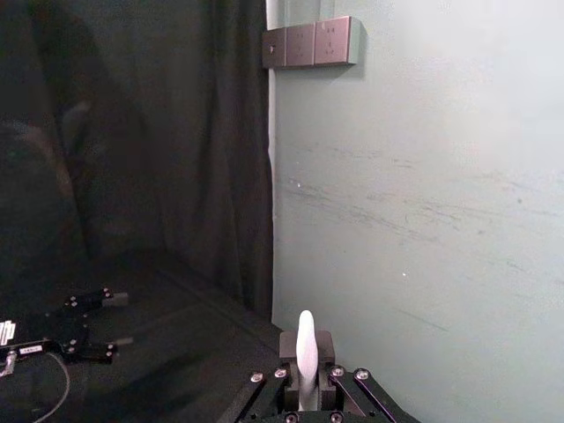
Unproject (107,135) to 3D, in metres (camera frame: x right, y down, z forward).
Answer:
(-0.394, -0.175, 0.783)

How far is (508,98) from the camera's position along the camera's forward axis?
0.54m

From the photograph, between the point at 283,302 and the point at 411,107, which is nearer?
the point at 411,107

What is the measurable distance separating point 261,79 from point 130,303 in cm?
60.3

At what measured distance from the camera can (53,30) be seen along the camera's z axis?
2.207 feet

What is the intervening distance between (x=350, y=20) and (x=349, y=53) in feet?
0.19

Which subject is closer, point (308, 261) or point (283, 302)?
point (308, 261)

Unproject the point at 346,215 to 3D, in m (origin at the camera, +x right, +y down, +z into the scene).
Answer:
(0.156, 0.008, 0.830)

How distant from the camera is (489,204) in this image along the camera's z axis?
0.60 m

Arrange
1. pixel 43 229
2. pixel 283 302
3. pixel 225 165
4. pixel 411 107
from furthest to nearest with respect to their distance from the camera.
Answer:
pixel 283 302 > pixel 225 165 > pixel 43 229 > pixel 411 107

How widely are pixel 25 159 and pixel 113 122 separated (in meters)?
0.19

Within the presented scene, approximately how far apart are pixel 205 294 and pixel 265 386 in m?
0.62

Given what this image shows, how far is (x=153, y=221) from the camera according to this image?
902mm

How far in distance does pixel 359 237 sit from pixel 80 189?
652 mm

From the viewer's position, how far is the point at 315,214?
899 millimetres

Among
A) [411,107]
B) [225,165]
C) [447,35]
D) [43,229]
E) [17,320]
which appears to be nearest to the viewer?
[17,320]

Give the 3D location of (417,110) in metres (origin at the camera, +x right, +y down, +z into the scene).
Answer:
(0.255, -0.191, 0.650)

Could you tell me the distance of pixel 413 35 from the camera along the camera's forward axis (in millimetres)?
624

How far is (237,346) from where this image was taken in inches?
22.96

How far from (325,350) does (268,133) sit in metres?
0.84

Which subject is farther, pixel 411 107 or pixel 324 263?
pixel 324 263

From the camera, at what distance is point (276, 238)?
103.7 cm

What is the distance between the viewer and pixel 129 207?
0.86 m
